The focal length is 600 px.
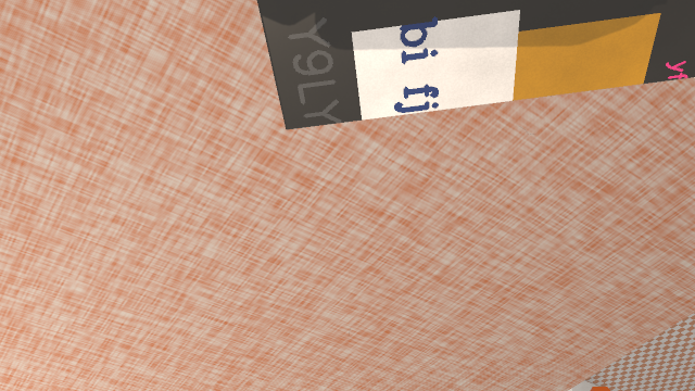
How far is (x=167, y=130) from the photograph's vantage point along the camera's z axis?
13.51 inches

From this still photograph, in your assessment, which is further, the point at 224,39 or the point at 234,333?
the point at 234,333

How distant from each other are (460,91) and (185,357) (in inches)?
13.85

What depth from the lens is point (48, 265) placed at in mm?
411

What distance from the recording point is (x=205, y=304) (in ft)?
1.471

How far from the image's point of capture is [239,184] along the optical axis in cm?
37.3

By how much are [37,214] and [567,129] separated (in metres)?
0.330

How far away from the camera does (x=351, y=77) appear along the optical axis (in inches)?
9.30

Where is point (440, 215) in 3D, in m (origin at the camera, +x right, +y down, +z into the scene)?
(0.062, 0.013, 0.401)

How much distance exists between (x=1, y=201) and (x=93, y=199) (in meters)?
0.055

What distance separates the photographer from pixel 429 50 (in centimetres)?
23.0

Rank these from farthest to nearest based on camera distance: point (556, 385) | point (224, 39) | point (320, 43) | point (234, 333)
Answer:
point (556, 385), point (234, 333), point (224, 39), point (320, 43)

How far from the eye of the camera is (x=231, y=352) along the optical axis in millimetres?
491

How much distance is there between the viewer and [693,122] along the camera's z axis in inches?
14.23

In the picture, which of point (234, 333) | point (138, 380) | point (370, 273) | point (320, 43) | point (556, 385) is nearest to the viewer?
point (320, 43)

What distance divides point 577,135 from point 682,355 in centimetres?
169.2

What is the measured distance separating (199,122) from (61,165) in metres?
0.089

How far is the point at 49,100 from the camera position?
0.326 metres

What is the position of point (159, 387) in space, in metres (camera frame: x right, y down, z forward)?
(-0.162, 0.164, 0.519)

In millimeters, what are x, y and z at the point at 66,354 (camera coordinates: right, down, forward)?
(-223, 126, 480)

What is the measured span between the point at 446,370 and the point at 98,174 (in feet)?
1.094

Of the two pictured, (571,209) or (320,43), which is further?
(571,209)
